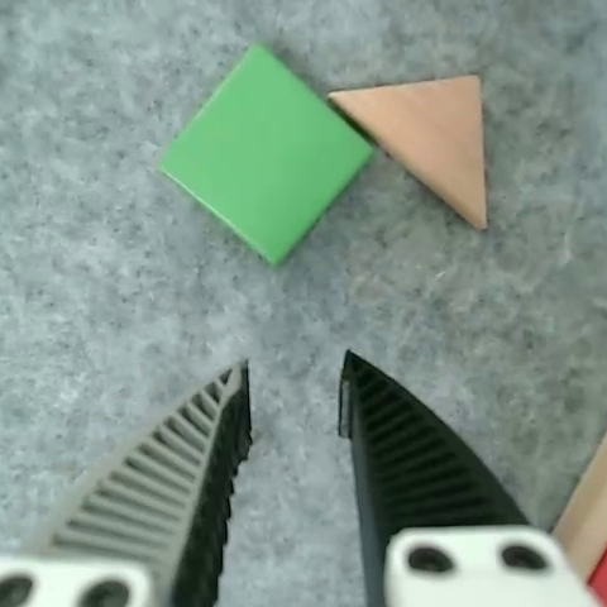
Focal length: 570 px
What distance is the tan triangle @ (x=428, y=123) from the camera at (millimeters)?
Looks like 130 millimeters.
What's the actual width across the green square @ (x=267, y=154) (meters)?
My estimate is 0.034 meters.
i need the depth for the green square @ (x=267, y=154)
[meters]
0.127 meters, roughly.
